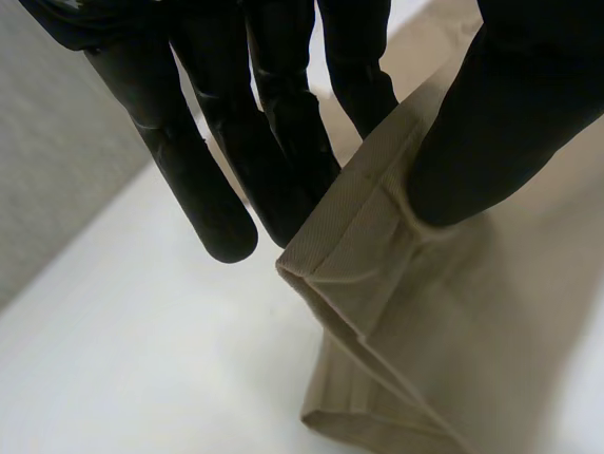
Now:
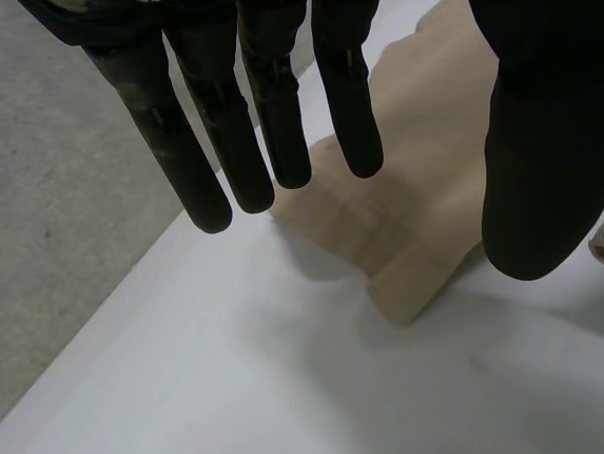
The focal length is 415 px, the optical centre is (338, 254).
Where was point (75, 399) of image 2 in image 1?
[46, 326]
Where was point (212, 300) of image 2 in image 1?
[152, 266]
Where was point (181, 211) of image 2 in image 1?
[126, 186]
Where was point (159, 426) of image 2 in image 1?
[117, 339]
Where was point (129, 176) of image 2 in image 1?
[83, 156]
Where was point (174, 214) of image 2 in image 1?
[120, 188]
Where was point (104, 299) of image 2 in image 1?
[58, 253]
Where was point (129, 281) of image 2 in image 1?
[81, 241]
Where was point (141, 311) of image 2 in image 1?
[96, 267]
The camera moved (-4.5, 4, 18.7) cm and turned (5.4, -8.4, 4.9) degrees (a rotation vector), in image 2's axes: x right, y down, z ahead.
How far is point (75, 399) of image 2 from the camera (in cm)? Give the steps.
Match in image 1: (46, 326)
Lens distortion: small
Corrected for the turn = (46, 326) rotated by (-5.4, 8.4, -4.9) degrees = (132, 380)
Disparity in x = 132 - 75 = 57 px
Pixels from centre = 132 - 338 = -206 px
Depth = (focal length * move right - pixels from centre * move ahead) / disparity = (415 * (-4.5) - (-206) * 18.7) / 57 = (-1867.5 - (-3852.2)) / 57 = 1984.7 / 57 = 34.8 cm
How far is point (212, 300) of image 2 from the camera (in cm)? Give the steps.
Match in image 1: (152, 266)
Lens distortion: small
Corrected for the turn = (152, 266) rotated by (-5.4, 8.4, -4.9) degrees = (223, 316)
Disparity in y = 316 - 300 = 16 px
Pixels from centre = 316 - 254 = 62 px
Depth = (focal length * move down - pixels from centre * move ahead) / disparity = (415 * 4 - 62 * 18.7) / 16 = (1660 - 1159.4) / 16 = 500.6 / 16 = 31.3 cm
